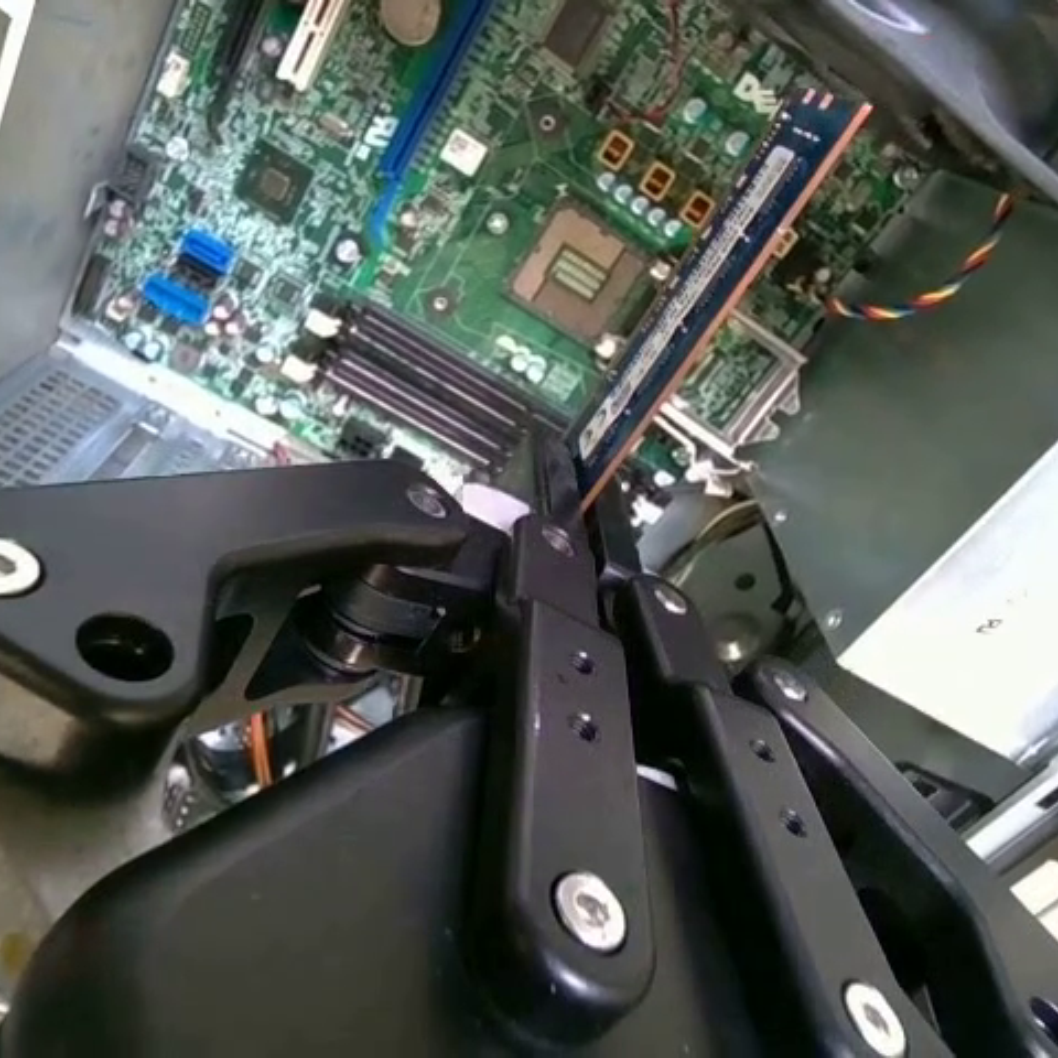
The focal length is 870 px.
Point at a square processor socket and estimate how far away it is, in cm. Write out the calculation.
Location: (574, 281)
Opposite edges: (550, 323), (607, 229)
Size in pixels = sqrt((607 - 550)^2 + (323 - 229)^2) = 110 px
True size ≈ 4.0 cm
Depth = focal length * true size / size in pixels = 870 * 4.0 / 110 = 31.6 cm
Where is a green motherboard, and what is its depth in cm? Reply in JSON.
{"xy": [589, 126], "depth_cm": 30.2}
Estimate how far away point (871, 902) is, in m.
0.097
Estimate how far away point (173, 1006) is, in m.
0.051
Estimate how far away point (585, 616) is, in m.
0.109
